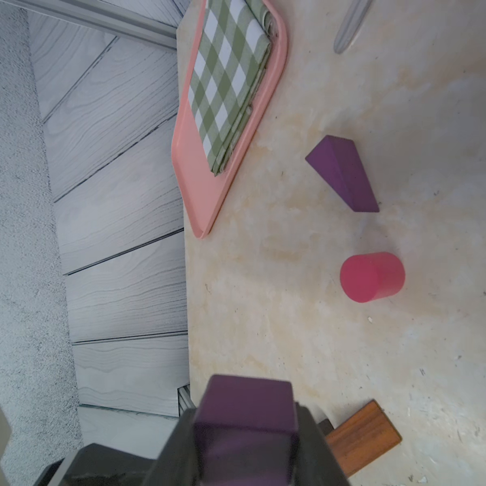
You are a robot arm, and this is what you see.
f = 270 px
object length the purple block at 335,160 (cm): 5.7
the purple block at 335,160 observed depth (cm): 18.9
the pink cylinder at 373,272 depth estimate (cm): 17.2
